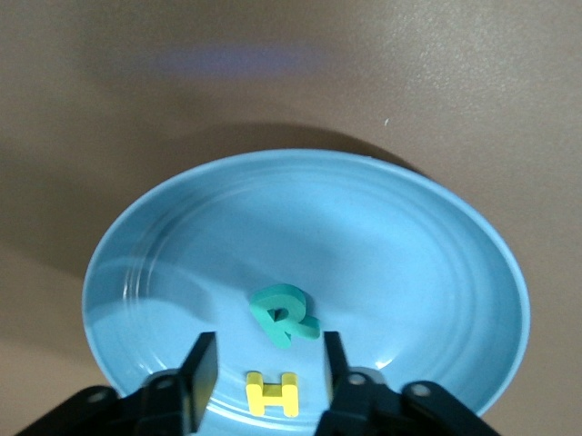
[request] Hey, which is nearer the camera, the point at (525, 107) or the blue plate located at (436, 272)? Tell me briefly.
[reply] Looks like the point at (525, 107).
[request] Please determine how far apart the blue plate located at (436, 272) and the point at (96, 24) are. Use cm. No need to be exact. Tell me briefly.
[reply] About 17 centimetres apart.
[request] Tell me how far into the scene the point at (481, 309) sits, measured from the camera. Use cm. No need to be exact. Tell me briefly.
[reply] 16 centimetres or so.
